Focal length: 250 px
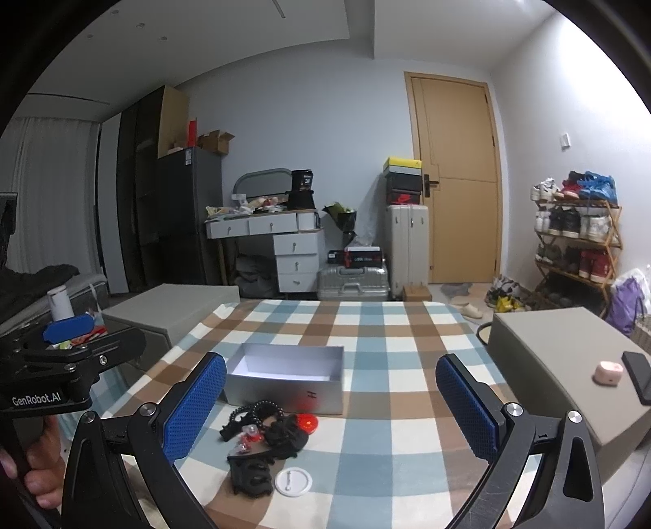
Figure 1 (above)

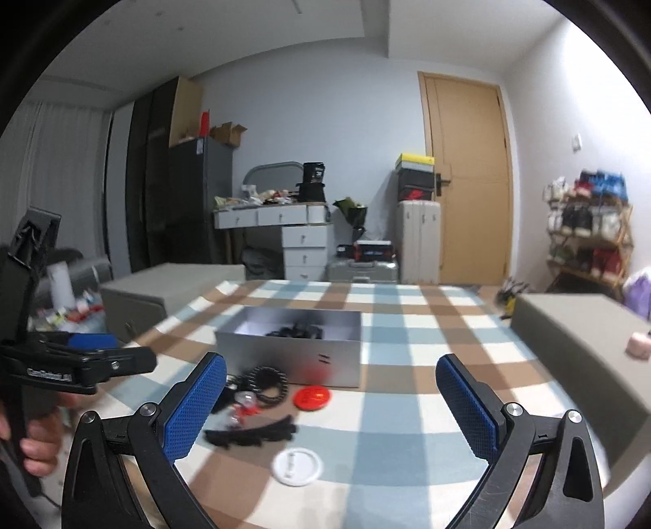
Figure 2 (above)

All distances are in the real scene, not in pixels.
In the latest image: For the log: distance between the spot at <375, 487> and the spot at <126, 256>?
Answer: 3.28 meters
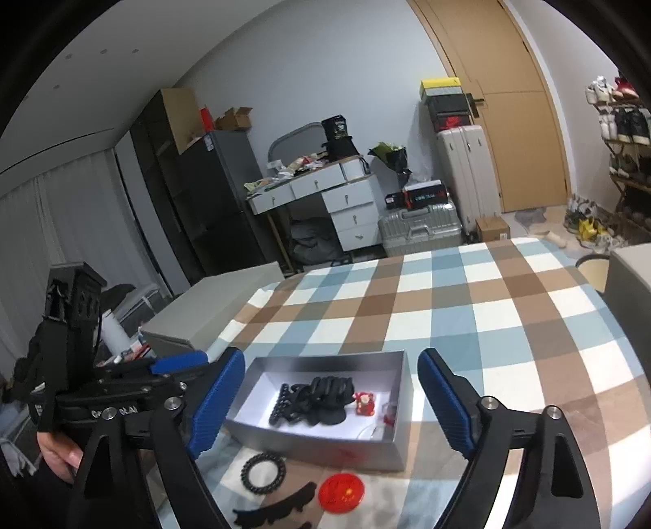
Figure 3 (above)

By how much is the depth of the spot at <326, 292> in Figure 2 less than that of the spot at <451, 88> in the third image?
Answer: 0.44 meters
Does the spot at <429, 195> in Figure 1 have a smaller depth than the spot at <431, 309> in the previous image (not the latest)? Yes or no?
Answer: no
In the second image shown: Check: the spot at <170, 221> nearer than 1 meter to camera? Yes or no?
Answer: no
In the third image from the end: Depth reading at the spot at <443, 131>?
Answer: 1.88 meters
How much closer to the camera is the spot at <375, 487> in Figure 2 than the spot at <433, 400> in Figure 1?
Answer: 0.19 meters
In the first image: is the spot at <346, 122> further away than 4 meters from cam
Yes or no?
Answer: no
